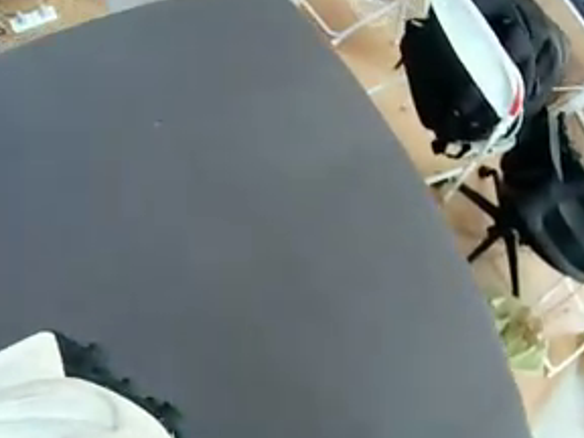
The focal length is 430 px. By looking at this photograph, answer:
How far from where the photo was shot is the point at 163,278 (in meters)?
0.391

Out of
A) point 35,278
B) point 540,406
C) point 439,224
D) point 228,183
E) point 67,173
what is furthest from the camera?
point 540,406

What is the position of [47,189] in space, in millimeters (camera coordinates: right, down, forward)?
(-237, -37, 376)

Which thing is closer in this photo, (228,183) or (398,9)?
(228,183)

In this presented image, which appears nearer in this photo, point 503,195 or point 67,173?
point 67,173

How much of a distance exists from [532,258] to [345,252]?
175.0cm

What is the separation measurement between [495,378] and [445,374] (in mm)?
106

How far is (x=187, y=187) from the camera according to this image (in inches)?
17.12

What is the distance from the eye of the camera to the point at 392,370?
0.457m

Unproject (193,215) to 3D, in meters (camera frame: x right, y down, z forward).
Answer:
(-0.099, -0.004, 0.426)

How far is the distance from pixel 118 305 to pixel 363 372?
0.267 meters

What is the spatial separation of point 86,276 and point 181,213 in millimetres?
114

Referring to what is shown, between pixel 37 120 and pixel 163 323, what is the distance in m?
0.260

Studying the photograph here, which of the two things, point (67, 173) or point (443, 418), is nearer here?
point (67, 173)

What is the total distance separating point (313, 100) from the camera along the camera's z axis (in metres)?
0.548

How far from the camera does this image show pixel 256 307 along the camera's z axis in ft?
1.373

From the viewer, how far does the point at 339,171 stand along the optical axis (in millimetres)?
521

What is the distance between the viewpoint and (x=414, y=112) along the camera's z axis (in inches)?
71.00

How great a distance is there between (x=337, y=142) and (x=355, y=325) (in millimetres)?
223

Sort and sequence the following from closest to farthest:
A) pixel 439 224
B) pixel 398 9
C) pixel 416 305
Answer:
pixel 416 305
pixel 439 224
pixel 398 9

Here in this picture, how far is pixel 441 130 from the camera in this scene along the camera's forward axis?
3.709 ft

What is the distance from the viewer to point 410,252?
20.62 inches

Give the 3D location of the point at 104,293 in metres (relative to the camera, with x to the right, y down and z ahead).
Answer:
(-0.172, 0.066, 0.364)
